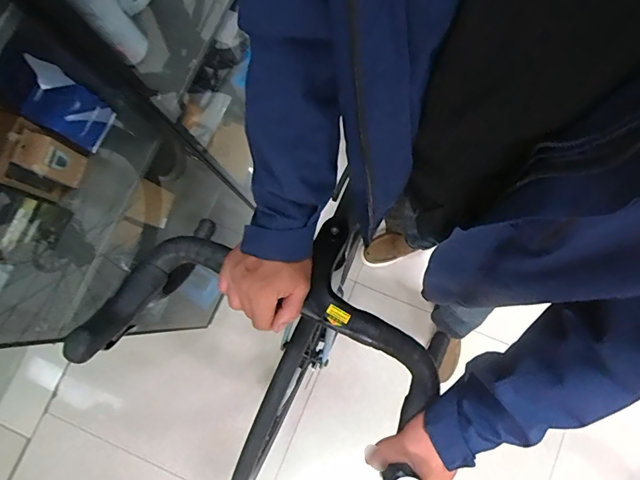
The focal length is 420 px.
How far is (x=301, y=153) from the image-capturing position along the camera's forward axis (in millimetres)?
435

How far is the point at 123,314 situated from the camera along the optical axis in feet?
1.74

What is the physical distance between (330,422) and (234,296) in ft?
2.96

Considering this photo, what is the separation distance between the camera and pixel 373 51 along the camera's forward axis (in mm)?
288

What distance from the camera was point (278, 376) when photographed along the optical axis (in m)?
0.71

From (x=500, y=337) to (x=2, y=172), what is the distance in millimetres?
1555

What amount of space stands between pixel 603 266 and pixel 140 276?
50.1 cm

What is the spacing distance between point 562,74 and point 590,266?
0.15 m

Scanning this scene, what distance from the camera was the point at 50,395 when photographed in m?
1.38

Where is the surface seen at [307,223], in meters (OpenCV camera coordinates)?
(-0.014, -0.019, 0.493)

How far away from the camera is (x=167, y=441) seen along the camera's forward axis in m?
1.30

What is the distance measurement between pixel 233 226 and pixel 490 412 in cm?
108.4

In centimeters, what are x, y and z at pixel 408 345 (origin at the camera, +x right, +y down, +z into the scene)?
(11.1, 13.1, 51.7)

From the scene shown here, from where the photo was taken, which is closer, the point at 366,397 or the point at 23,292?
the point at 23,292

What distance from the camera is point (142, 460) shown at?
1295 mm

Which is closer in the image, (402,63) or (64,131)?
(402,63)

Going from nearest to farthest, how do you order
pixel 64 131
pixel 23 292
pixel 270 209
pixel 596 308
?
pixel 596 308, pixel 270 209, pixel 64 131, pixel 23 292

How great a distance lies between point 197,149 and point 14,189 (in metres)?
0.58

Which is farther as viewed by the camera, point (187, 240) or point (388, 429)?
point (388, 429)

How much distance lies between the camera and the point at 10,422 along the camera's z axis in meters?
1.37

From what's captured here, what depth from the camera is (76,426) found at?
134.6 centimetres

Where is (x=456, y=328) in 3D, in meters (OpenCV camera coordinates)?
(0.382, 0.244, 1.145)

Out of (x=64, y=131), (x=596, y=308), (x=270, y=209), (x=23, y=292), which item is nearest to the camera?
(x=596, y=308)
